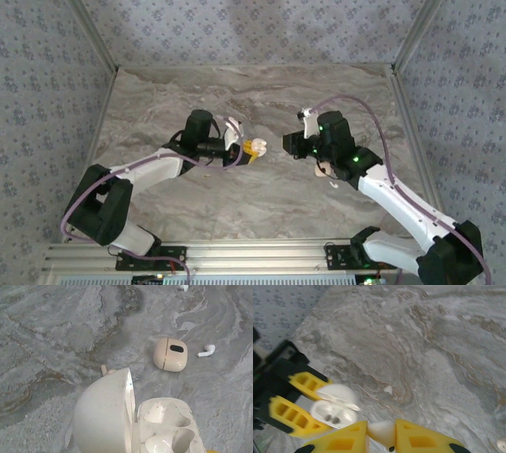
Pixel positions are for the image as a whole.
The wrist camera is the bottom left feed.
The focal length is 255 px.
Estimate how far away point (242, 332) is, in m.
0.431
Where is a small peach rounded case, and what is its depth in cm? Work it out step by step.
Location: (171, 353)
Edges: (153, 354), (187, 354)
Size in the image = 187 − 153 = 34 px
Physical size ≈ 4.5 cm
Distance from the camera = focal length × physical size ÷ size in the image = 255 × 4.5 ÷ 34 = 33.8 cm
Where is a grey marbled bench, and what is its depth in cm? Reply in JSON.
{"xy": [36, 345], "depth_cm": 33.1}
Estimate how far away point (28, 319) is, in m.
0.361
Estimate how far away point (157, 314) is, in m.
0.424
